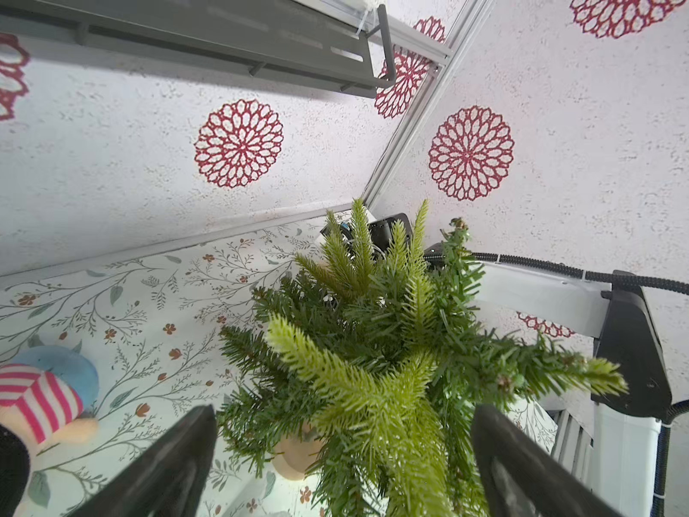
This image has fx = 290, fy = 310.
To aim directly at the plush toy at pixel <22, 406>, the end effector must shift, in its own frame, down.
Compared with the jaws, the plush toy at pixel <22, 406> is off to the left.
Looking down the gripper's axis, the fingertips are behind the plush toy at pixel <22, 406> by 12.0 centimetres.
